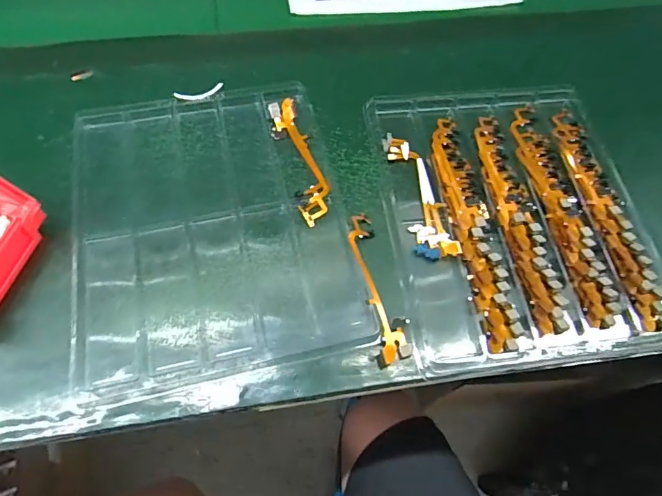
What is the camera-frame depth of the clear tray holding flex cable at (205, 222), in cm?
37.9
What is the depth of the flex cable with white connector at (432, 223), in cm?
39.9
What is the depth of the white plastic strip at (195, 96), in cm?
44.1
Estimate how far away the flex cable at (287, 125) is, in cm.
41.0
